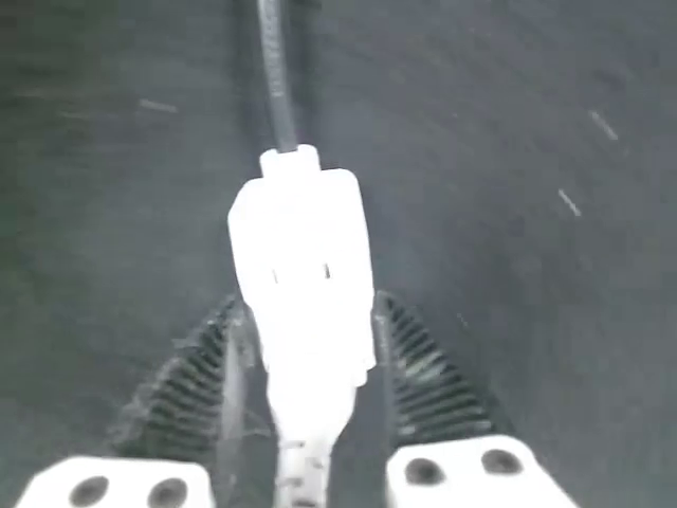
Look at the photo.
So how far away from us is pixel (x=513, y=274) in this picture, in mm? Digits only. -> 138
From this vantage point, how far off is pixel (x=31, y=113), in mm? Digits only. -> 109
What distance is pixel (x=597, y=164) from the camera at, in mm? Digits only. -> 128
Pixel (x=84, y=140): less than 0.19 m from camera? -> yep
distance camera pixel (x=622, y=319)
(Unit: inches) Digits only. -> 5.8
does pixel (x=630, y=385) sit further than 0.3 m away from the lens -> nope
